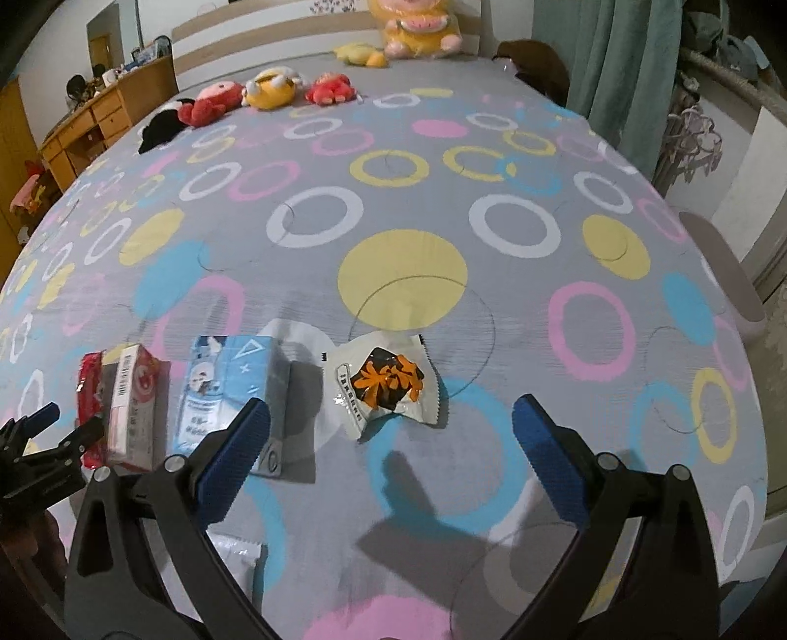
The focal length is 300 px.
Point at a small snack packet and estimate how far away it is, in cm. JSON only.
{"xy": [381, 374], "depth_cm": 18.7}
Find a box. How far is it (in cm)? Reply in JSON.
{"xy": [230, 369], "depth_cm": 16.4}
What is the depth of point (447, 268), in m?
0.261
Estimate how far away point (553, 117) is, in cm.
52.7
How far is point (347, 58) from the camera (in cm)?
86.1
